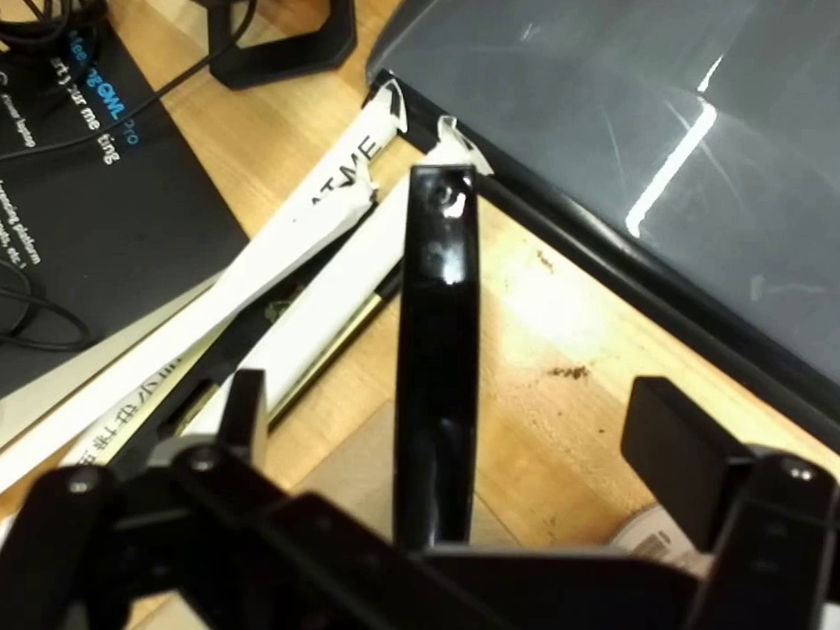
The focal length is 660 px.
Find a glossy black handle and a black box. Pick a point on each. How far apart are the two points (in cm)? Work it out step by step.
Glossy black handle: pixel (438, 341), depth ~ 16.6 cm
Black box: pixel (67, 206), depth ~ 27.8 cm
Difference in the image plane ~ 14.8 cm
Depth difference = 27.8 - 16.6 = 11.2 cm
Total distance = sqrt(difference in the image plane**2 + depth difference**2) = sqrt(14.8**2 + 11.2**2) = 18.6 cm
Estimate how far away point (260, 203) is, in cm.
27.4
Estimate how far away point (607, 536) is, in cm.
22.4
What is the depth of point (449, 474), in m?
0.16
